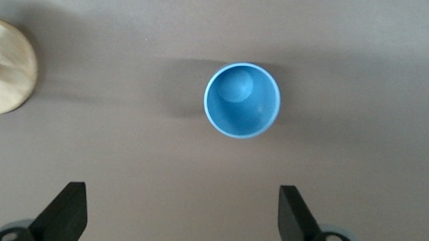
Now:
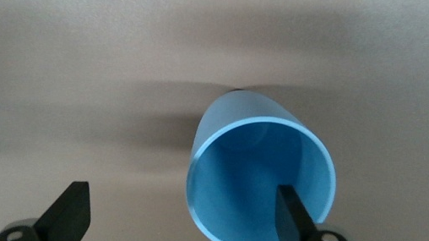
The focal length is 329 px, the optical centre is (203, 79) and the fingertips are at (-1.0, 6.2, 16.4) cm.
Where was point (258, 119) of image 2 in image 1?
[242, 64]
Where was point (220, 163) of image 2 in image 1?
[222, 114]
